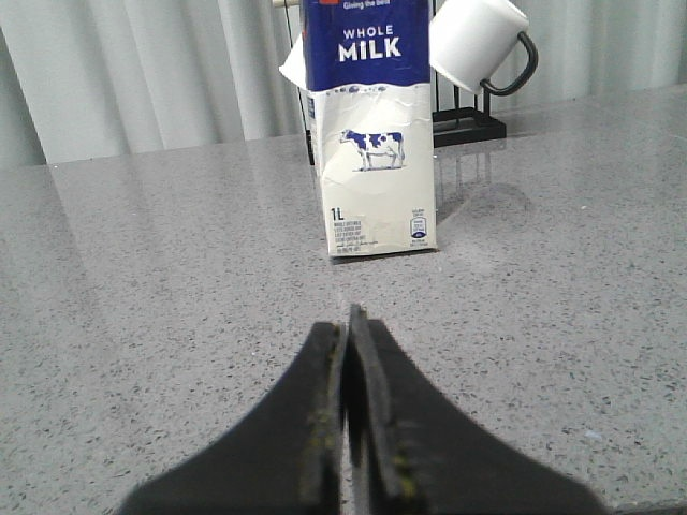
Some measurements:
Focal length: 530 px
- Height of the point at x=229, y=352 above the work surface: 0.0cm
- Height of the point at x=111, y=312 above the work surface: 0.0cm
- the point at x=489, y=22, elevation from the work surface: 12.7cm
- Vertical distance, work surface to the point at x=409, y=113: 9.5cm
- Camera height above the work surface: 15.7cm
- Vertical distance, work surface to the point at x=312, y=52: 13.6cm
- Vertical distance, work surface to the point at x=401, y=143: 7.8cm
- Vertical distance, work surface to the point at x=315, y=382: 10.1cm
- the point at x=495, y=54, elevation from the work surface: 9.4cm
